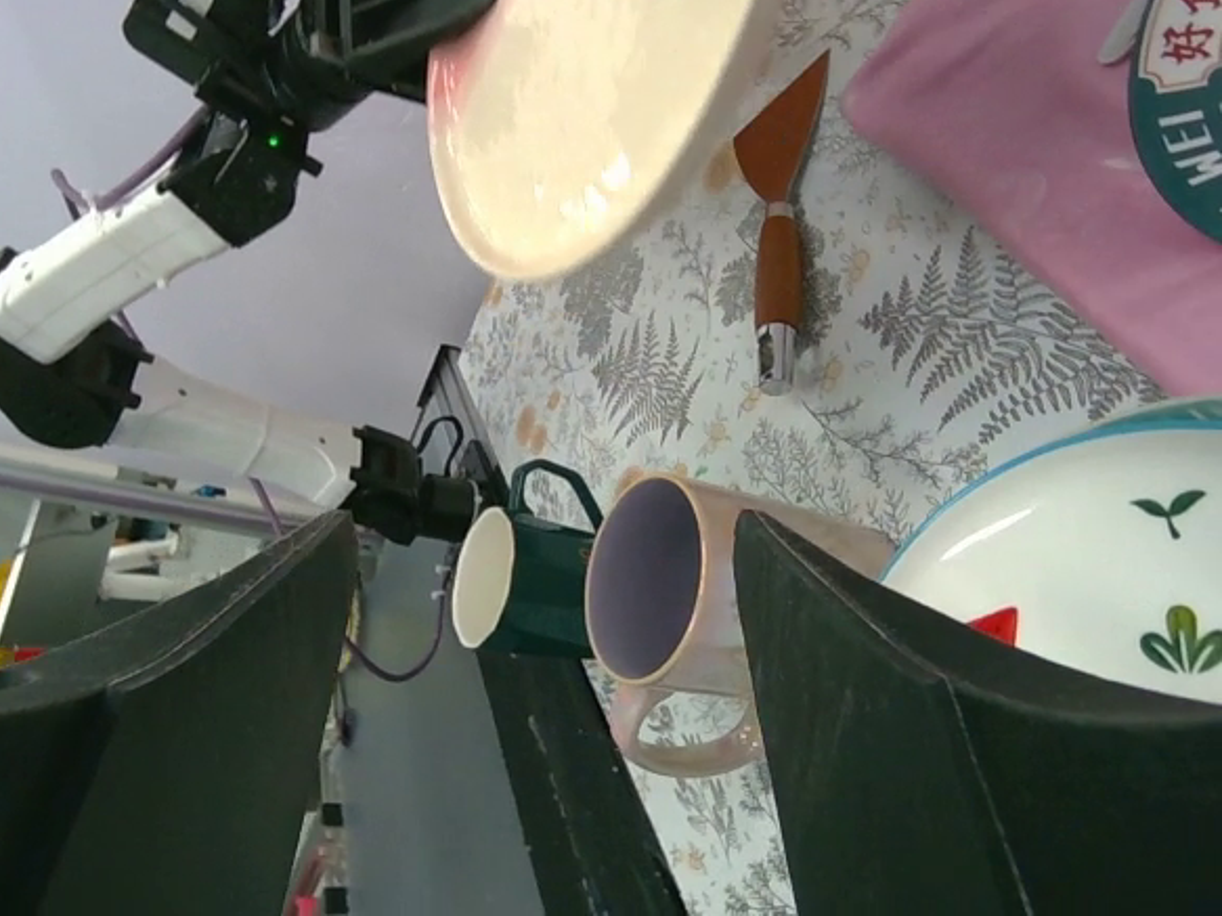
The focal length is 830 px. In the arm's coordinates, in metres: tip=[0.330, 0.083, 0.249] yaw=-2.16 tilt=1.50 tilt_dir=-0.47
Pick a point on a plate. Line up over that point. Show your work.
Plate: pixel (590, 97)
Where the gripper would land: (1219, 692)
Error right in the image ≈ -0.023 m
Error up in the image ≈ 0.169 m
Image right, in the arm's axes = (cos(yaw), sin(yaw)) = (cos(-2.16), sin(-2.16)) = (-0.556, -0.831)
Image up, in the arm's axes = (-sin(yaw), cos(yaw)) = (0.831, -0.556)
Move = error right × image right + error up × image up = -0.023 × (-0.556, -0.831) + 0.169 × (0.831, -0.556) = (0.153, -0.075) m
Target = tip + move = (0.330, 0.083) + (0.153, -0.075) = (0.483, 0.008) m
Distance to move = √(0.153² + (-0.075)²) = 0.170 m
Lined up before moving (within 0.02 m)? 0.170 ≥ 0.02, so no
